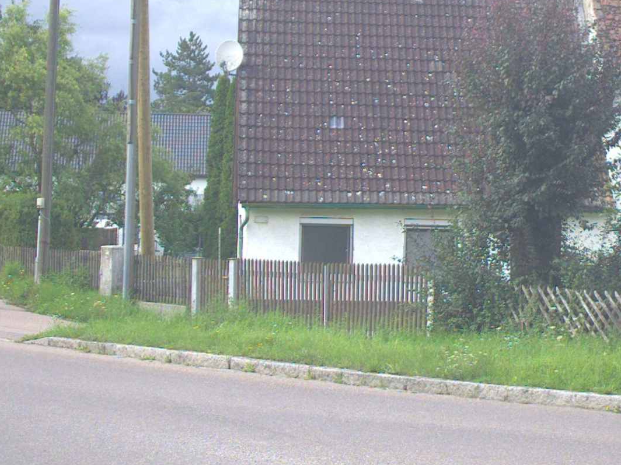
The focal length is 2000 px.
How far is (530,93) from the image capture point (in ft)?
81.5

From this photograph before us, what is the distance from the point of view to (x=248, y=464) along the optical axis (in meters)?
12.3

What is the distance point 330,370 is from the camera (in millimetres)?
18272

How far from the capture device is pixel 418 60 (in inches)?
1641

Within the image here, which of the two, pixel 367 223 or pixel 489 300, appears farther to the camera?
pixel 367 223

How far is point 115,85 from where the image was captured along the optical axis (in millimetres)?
70156

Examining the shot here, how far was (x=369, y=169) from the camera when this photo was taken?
39.6m

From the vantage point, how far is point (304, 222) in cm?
3936

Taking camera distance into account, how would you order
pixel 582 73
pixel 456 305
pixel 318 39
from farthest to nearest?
pixel 318 39 > pixel 456 305 > pixel 582 73

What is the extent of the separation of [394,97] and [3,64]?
37646 millimetres

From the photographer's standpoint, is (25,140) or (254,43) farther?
(25,140)

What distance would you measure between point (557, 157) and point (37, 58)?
42292mm

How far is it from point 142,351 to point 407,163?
62.6ft

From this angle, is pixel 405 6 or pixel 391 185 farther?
pixel 405 6

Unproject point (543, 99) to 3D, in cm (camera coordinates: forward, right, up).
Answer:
(2462, 288, 163)

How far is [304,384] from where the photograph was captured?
58.3 feet

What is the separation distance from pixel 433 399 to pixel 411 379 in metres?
1.01

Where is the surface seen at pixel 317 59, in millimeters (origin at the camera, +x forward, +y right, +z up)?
(41536, 147, 3583)

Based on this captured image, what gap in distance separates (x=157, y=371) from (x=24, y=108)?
4879 cm

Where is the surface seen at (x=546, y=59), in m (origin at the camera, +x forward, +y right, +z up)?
(25.20, 2.99, 2.18)

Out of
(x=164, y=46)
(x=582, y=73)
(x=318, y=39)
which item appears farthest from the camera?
(x=318, y=39)

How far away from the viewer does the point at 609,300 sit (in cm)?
2439

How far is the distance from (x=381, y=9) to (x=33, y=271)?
9.65 meters
